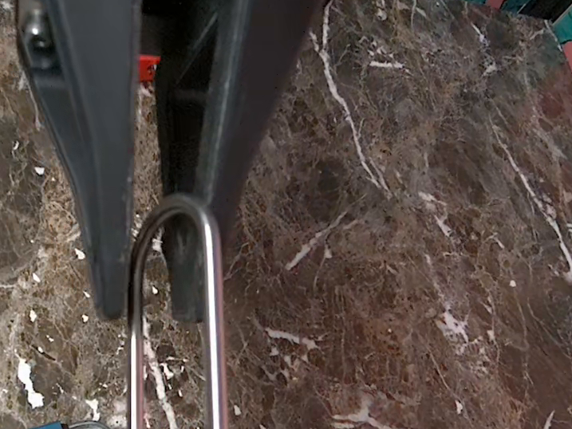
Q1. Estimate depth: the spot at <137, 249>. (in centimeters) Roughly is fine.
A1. about 11 cm

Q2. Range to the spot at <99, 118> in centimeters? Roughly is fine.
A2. about 10 cm

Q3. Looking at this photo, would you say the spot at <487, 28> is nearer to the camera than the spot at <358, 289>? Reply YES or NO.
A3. NO

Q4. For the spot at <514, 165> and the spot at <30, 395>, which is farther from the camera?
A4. the spot at <514, 165>

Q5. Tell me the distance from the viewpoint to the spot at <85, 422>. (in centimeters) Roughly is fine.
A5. about 29 cm

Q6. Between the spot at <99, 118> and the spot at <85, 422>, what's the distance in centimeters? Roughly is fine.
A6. about 24 cm

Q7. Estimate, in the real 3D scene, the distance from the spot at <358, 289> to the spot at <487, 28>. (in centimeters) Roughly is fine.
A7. about 40 cm

